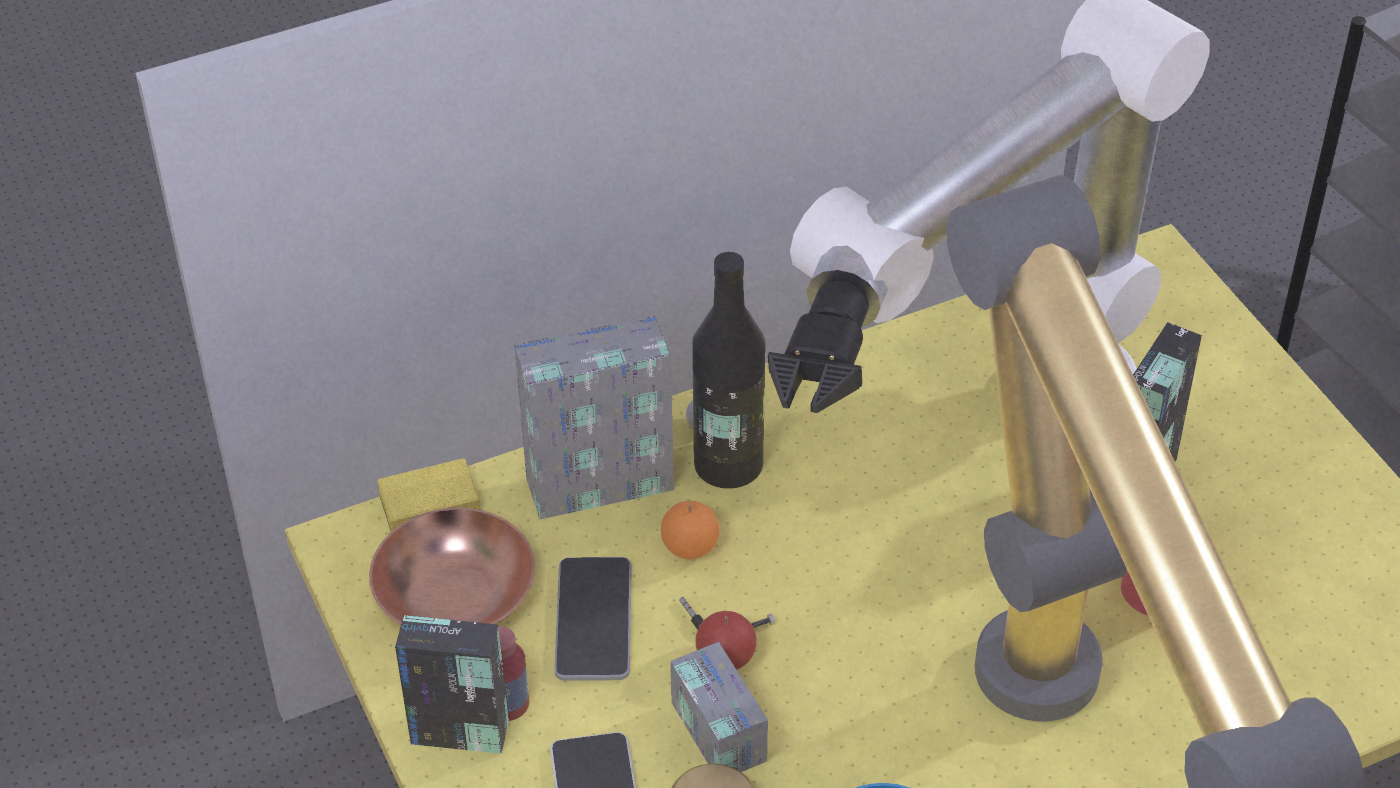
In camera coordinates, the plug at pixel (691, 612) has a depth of 8 ft.
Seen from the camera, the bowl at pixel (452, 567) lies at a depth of 8 ft.
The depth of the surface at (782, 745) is 8 ft.
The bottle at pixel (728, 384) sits 8 ft from the camera.
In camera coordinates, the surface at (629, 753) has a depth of 8 ft.
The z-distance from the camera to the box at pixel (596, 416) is 8 ft.
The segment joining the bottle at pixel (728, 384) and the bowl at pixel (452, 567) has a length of 1 ft.
